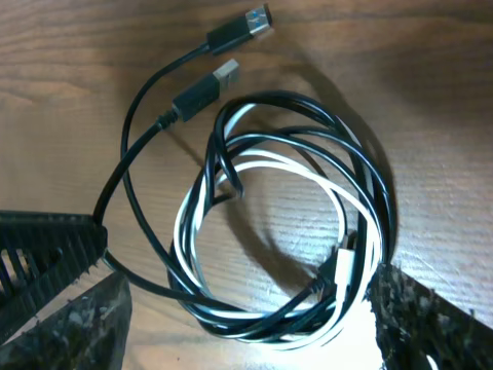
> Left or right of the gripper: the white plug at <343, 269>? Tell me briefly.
Right, as far as I can tell.
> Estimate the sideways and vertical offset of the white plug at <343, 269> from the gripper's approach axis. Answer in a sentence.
It's 4.9 cm right and 3.4 cm down in the gripper's frame.
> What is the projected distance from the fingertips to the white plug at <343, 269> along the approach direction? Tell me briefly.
Approximately 5.8 cm.
